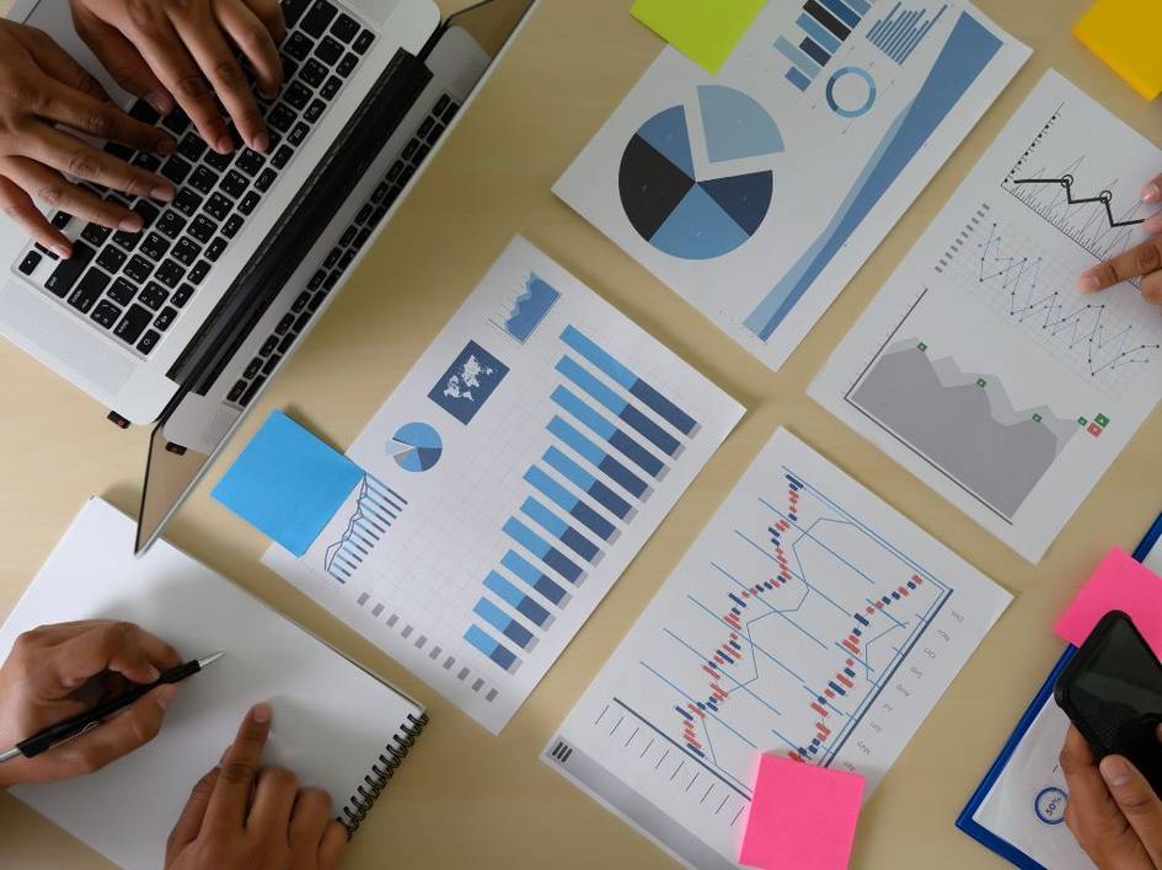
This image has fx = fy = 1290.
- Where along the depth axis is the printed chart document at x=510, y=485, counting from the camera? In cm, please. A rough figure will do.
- Around 92 cm.
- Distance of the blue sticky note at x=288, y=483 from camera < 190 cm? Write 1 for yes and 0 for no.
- 1
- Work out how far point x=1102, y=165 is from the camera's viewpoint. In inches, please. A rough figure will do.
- Around 36 in.
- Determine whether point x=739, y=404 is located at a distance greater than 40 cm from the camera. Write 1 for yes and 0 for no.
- 1
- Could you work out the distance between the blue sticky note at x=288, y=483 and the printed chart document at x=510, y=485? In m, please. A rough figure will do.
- Around 0.16 m.
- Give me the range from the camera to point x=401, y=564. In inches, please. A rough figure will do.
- Around 36 in.
